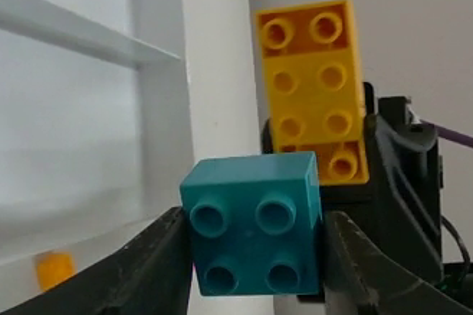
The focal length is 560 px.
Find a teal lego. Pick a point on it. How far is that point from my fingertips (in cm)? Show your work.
Where the fingertips would meet: at (265, 220), depth ≈ 14.9 cm
Teal lego: at (250, 207), depth ≈ 13.3 cm
Ahead = object depth − fingertip depth = 13.3 − 14.9 = -1.6 cm
Right of the fingertips ≈ -0.3 cm
Down from the fingertips ≈ -0.5 cm
Straight-line distance = √(ahead² + right² + down²) = √((-1.6)² + (-0.3)² + (-0.5)²) = 1.7 cm
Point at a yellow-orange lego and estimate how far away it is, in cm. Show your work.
Position in the image: (308, 42)
Edges: (303, 6), (327, 183)
Size in the image = √((327 − 303)² + (183 − 6)²) = 179 px
Actual size ≈ 6.2 cm
Distance from the camera = focal length × actual size ÷ size in the image = 560 × 6.2 ÷ 179 = 19.4 cm
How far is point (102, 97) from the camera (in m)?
0.339
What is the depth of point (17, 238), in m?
0.257
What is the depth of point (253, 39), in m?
0.731
